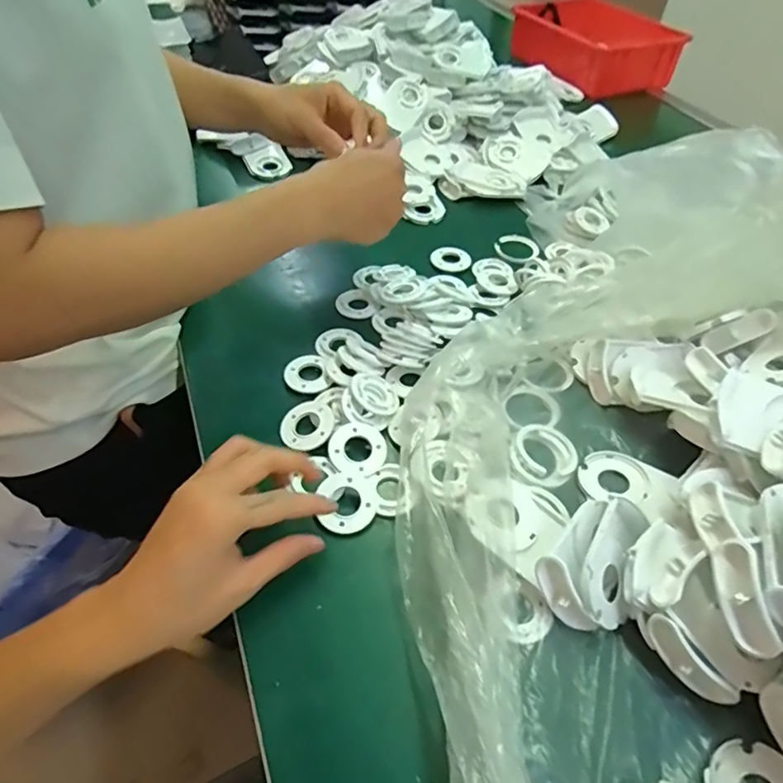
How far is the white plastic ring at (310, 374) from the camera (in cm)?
47.6
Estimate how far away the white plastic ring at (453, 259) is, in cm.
60.8
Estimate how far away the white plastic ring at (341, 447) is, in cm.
42.5
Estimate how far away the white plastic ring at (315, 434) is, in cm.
43.1
